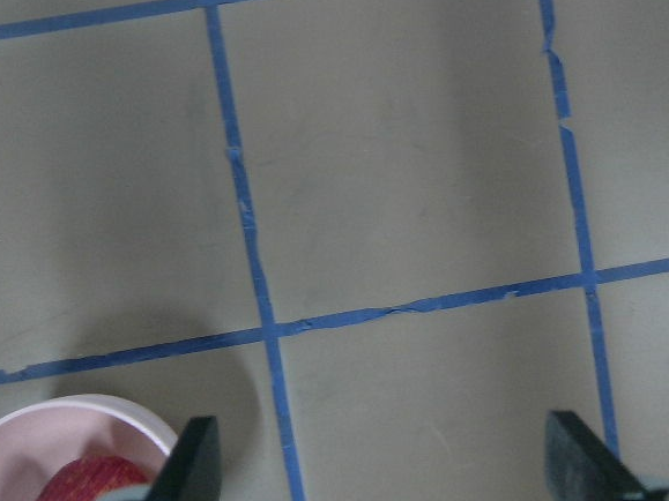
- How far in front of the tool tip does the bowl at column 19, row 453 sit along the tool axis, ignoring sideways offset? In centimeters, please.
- approximately 20.9 centimeters
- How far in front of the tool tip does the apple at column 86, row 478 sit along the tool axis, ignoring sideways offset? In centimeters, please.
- approximately 17.1 centimeters
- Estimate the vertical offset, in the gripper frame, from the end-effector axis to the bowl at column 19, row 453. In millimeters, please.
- down 118 millimeters
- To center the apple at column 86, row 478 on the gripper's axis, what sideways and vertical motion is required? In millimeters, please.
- left 174 millimeters, then down 115 millimeters
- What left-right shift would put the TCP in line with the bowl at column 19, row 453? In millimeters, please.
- left 240 millimeters
